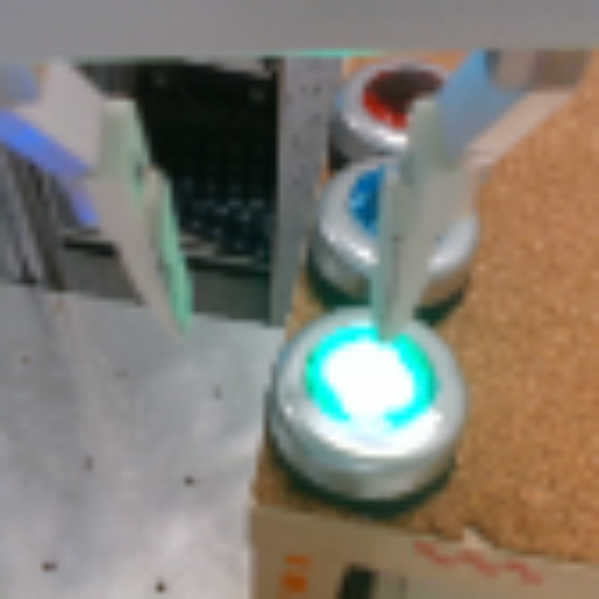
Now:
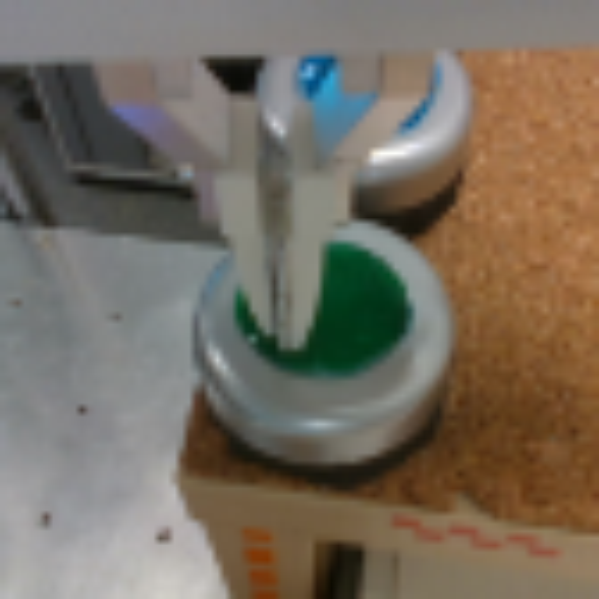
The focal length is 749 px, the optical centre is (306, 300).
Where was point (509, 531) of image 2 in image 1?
[505, 557]
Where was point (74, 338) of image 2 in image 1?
[79, 397]
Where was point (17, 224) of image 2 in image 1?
[31, 287]
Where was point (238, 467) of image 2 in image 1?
[298, 498]
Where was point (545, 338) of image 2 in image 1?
[533, 410]
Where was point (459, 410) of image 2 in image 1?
[467, 462]
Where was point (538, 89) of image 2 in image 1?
[525, 215]
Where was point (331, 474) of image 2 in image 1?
[373, 505]
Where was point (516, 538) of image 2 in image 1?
[510, 564]
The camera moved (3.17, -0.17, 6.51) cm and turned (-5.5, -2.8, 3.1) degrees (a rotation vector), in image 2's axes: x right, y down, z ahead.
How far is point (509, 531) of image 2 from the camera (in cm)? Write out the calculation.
In image 1: (505, 557)
Lens distortion: small
Without the rotation = (505, 557) rotated by (5.5, 2.8, -3.1) degrees = (550, 470)
Parallax in y = 470 − 531 = -61 px
Pixels from centre = 470 − 300 = 170 px
Depth = (focal length × move down − pixels from centre × move ahead) ÷ parallax = (749 × (-0.17) − 170 × 6.51) ÷ (-61) = (-127.33 − 1106.7) ÷ (-61) = -1234.03 ÷ (-61) = 20.2 cm
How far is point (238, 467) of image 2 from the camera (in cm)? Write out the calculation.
In image 1: (298, 498)
Lens distortion: small
Without the rotation = (298, 498) rotated by (5.5, 2.8, -3.1) degrees = (343, 422)
Parallax in x = 343 − 238 = 105 px
Pixels from centre = 343 − 306 = 37 px
Depth = (focal length × move right − pixels from centre × move ahead) ÷ parallax = (749 × 3.17 − 37 × 6.51) ÷ 105 = (2374.33 − 240.87) ÷ 105 = 2133.46 ÷ 105 = 20.3 cm
